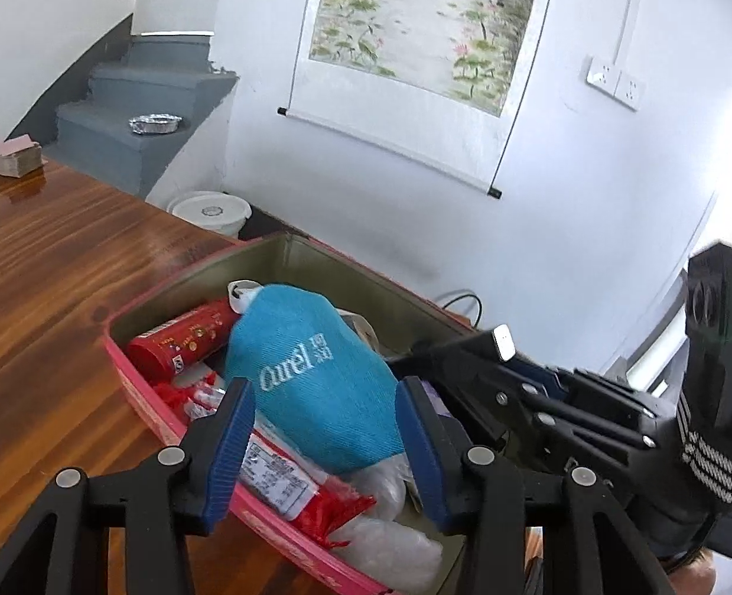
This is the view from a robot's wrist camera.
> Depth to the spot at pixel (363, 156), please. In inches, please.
About 44.5 inches.
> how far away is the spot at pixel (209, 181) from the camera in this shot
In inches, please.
About 54.2 inches.
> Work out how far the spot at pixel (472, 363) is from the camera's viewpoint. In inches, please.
About 6.6 inches.
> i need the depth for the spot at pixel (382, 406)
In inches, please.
About 6.4 inches.
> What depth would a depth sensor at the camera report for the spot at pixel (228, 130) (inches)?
About 51.5 inches.
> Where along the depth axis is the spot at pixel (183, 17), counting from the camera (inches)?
About 46.4 inches.
